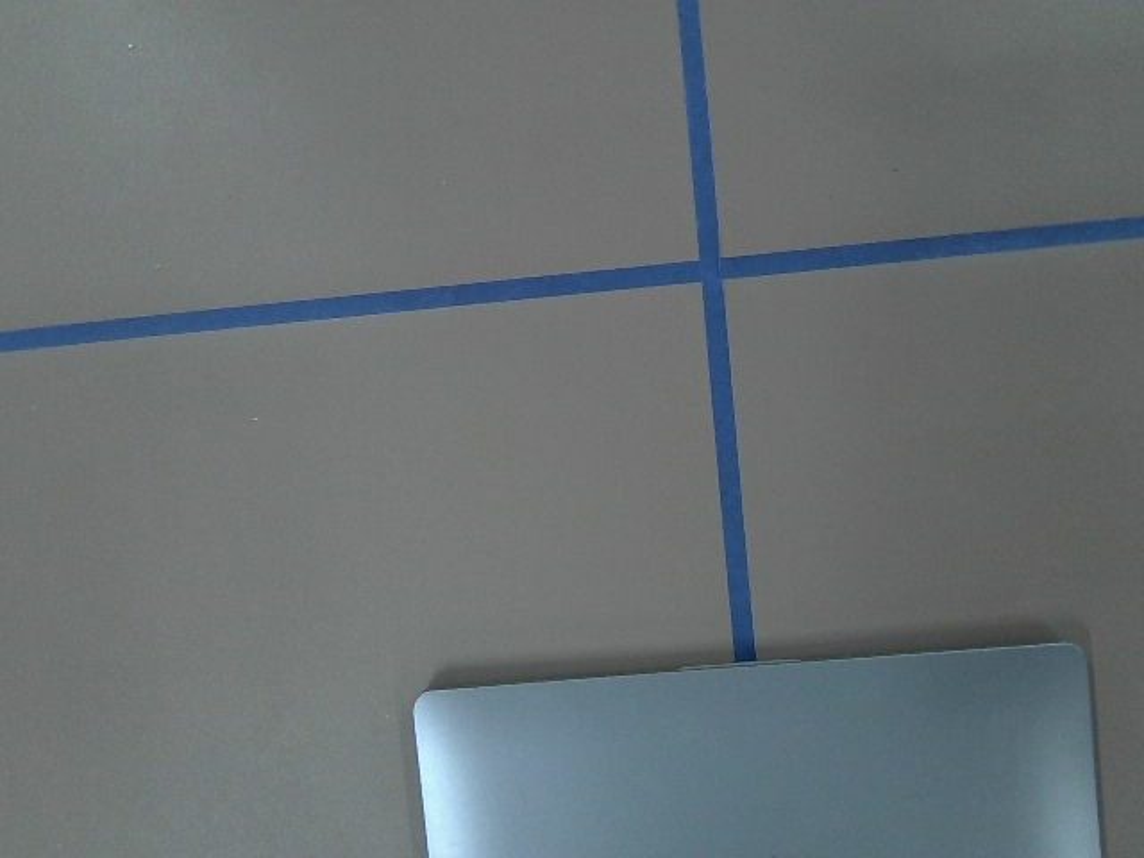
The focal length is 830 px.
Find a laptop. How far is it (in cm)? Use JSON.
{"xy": [935, 755], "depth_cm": 36.5}
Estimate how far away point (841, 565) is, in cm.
37.5
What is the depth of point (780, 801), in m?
0.373
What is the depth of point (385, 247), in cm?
38.7
